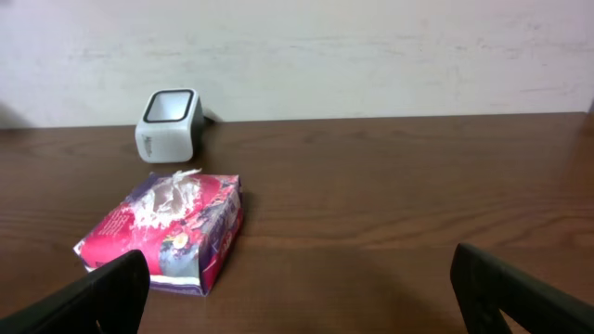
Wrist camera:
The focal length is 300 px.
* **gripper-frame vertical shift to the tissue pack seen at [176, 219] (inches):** 3.5 down
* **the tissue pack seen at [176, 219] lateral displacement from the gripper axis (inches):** 4.3 left
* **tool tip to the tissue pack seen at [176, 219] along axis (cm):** 16.0
